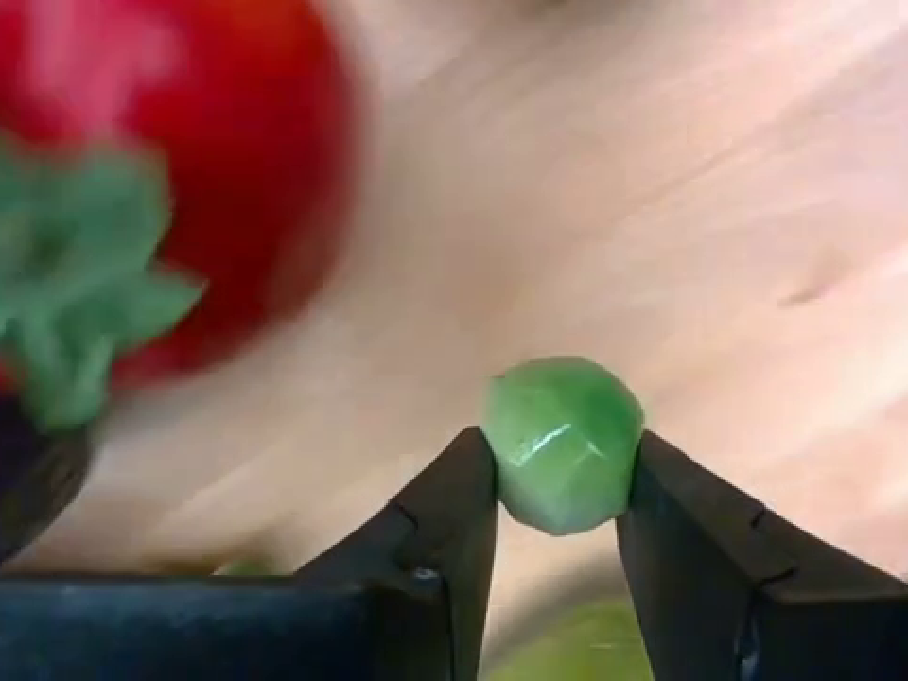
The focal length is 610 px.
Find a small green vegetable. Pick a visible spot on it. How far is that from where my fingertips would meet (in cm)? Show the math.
Where the fingertips would meet: at (537, 454), depth: about 11.0 cm
Small green vegetable: at (560, 441), depth: about 9.2 cm
Ahead = object depth - fingertip depth = 9.2 - 11.0 = -1.8 cm
Right of the fingertips: about 0.2 cm
Down from the fingertips: about -0.5 cm
Distance = sqrt(ahead^2 + right^2 + down^2) = sqrt((-1.8)^2 + 0.2^2 + (-0.5)^2) = 1.9 cm
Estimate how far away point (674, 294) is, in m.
0.15
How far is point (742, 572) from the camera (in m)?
0.06
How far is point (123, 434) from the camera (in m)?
0.15
